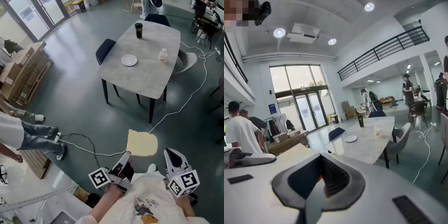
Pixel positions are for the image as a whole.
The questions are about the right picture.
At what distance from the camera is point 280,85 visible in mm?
3244

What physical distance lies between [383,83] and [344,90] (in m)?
3.175

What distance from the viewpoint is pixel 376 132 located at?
2.621 feet

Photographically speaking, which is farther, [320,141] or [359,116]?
[320,141]

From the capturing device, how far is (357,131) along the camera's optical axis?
1.104 metres

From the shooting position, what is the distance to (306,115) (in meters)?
4.079

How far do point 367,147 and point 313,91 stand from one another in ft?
14.600

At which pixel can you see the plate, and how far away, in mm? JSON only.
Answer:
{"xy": [350, 139], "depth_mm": 922}

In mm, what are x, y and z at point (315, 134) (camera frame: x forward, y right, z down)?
(3816, -1059, 1167)

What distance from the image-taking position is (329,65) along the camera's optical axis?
5.111m

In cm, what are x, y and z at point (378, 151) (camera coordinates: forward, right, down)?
(56.4, 35.7, 31.0)

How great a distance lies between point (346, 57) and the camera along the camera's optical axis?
473.9 centimetres

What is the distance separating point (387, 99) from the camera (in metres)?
5.879

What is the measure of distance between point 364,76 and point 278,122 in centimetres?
504.9

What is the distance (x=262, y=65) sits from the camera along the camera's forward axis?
248.3cm

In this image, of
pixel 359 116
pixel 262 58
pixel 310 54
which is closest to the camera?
pixel 359 116

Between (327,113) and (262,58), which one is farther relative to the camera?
(327,113)

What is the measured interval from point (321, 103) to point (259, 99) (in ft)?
11.184
